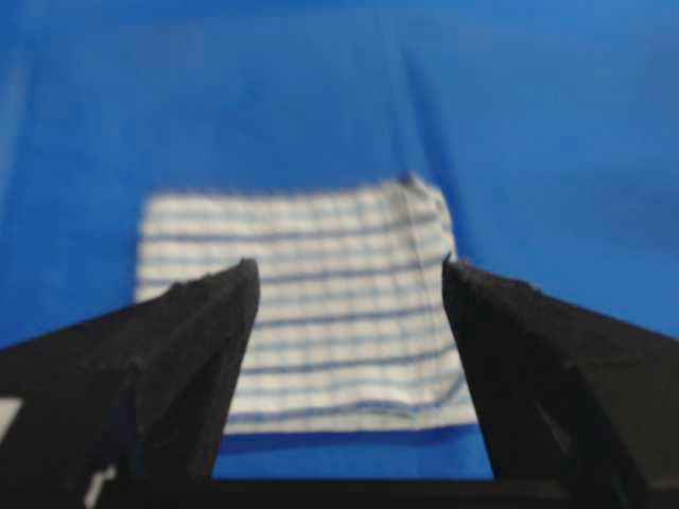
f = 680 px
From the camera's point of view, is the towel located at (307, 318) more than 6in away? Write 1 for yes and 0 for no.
1
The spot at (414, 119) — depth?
17.5in.
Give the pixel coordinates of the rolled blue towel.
Rolled blue towel not found.
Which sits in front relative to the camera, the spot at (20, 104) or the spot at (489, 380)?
The spot at (489, 380).
